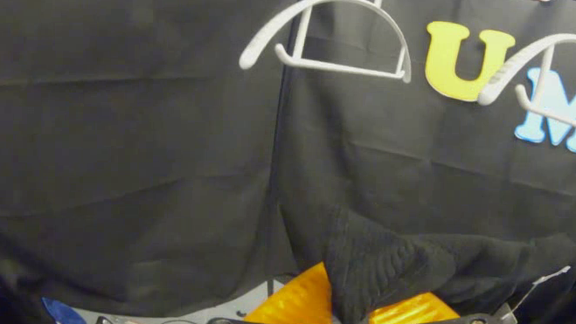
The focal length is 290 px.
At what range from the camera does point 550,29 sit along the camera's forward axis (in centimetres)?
53.9

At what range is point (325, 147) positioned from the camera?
1.060 m

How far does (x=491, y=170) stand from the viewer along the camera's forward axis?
71.9 centimetres

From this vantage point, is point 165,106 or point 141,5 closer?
point 141,5

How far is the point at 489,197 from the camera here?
722mm

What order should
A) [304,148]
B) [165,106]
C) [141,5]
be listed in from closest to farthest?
[141,5] → [165,106] → [304,148]

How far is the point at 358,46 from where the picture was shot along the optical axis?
3.049 ft

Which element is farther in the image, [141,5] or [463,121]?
[463,121]

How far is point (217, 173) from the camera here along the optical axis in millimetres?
990

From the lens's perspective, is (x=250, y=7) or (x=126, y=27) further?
(x=250, y=7)

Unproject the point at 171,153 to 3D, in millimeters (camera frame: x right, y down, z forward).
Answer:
(-368, -17, 831)

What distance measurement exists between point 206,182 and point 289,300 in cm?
91.4

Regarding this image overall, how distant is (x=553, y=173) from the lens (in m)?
0.567

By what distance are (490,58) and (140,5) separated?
3.720 ft

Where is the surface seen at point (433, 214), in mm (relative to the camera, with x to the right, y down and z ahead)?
(489, 227, 862)

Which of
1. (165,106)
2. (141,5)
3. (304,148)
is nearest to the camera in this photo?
(141,5)

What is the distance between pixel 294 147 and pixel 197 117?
441mm

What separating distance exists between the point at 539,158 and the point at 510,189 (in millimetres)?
149

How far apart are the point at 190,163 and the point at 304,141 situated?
45.7 cm

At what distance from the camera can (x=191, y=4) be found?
654mm

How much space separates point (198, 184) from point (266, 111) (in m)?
0.400

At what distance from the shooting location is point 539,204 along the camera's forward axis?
600 millimetres

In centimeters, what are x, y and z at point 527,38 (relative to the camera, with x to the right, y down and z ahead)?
(82.5, -46.2, 61.3)
